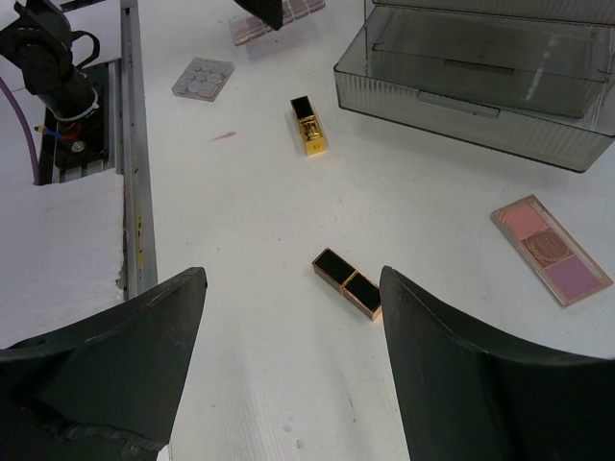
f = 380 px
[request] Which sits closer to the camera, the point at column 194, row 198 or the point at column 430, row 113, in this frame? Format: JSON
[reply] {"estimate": "point at column 430, row 113"}
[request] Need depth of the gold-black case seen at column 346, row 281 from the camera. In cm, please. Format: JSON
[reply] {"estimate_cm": 33.8}
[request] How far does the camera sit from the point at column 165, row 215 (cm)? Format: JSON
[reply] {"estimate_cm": 43.1}
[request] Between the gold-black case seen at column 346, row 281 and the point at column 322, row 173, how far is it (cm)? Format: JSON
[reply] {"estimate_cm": 14.4}
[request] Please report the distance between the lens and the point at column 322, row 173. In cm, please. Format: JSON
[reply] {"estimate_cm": 42.7}
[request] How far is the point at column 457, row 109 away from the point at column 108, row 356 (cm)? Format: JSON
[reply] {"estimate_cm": 32.9}
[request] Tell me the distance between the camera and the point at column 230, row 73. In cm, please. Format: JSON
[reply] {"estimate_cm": 53.3}
